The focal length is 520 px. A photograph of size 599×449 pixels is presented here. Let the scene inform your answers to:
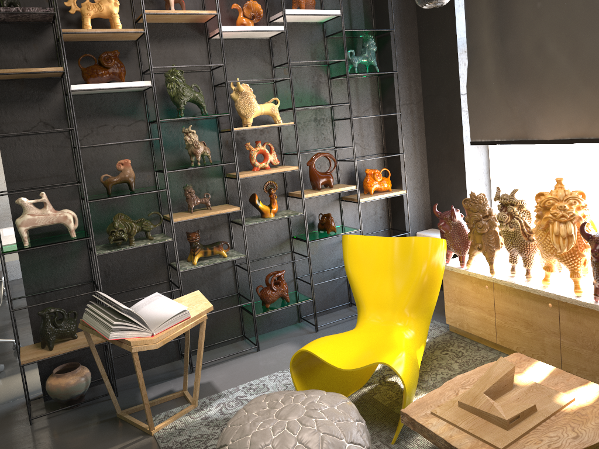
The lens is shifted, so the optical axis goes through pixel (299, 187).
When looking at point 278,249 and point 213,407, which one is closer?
point 213,407

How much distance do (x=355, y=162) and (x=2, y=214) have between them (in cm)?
247

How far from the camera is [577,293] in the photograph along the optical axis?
2798 millimetres

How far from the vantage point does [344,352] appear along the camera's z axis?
2780mm

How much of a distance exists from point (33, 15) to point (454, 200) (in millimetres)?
3333

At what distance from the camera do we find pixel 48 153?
10.8 feet

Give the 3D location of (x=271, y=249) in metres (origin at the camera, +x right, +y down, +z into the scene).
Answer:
(-0.22, 0.50, 4.07)

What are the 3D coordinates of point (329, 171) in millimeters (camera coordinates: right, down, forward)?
(250, -133, 4288)

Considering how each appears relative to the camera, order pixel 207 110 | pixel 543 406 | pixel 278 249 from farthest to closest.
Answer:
pixel 278 249 → pixel 207 110 → pixel 543 406

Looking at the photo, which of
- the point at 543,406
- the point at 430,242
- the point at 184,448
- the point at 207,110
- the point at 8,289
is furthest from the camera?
the point at 207,110

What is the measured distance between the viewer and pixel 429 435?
215 cm

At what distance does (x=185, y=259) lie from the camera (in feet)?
12.3

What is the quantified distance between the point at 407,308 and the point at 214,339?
1607 millimetres

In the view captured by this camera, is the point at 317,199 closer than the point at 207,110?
No

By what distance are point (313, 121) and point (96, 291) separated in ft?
6.85

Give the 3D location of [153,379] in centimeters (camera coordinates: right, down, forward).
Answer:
(-99, 131, 351)

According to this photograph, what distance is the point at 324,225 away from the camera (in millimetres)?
4105

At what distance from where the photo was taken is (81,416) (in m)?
3.13

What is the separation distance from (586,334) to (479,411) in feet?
3.34

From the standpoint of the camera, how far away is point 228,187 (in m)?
3.87

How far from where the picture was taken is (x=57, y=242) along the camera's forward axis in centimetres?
309

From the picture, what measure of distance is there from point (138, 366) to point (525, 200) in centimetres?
235

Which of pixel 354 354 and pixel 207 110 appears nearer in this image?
pixel 354 354
